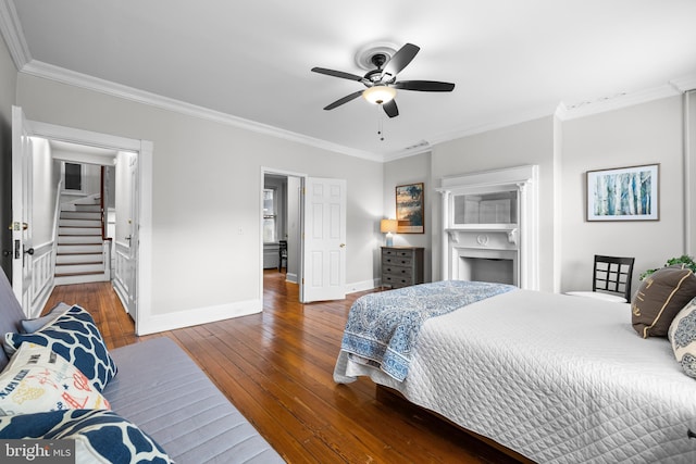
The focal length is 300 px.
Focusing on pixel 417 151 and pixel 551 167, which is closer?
pixel 551 167

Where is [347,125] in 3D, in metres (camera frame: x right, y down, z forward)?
(-0.01, -1.53, 4.33)

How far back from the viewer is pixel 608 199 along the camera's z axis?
350cm

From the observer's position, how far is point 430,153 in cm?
538

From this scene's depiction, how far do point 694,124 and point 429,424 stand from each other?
3.89 metres

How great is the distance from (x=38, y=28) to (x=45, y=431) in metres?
3.09

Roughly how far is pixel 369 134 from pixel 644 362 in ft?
13.6

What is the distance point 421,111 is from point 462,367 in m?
3.18

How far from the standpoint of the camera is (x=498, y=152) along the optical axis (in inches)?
162

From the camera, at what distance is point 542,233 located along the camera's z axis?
12.4 ft

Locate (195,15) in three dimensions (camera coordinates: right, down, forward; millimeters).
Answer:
(-1082, -1532, 2141)

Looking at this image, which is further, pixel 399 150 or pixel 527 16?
pixel 399 150

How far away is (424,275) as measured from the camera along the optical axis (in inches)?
214

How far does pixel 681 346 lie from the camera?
117 cm

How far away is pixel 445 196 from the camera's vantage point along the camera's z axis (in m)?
4.64

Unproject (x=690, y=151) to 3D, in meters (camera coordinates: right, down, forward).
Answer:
(3.41, -0.80, 3.01)

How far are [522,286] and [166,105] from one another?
15.8 feet

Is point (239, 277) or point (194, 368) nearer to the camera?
point (194, 368)

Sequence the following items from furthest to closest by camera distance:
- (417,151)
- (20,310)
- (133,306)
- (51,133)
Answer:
(417,151) → (133,306) → (51,133) → (20,310)

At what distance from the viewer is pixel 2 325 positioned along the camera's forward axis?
1.09 m

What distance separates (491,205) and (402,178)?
1.97 metres

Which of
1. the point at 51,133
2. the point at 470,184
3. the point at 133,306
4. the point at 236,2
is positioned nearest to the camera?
the point at 236,2

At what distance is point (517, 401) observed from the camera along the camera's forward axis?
1.37m
